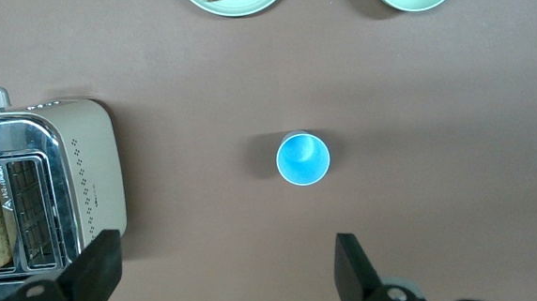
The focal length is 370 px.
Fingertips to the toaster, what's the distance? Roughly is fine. 14in
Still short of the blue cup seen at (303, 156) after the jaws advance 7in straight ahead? yes
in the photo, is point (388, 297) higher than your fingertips no
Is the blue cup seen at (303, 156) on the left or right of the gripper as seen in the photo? right
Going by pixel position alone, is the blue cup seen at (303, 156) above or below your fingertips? above
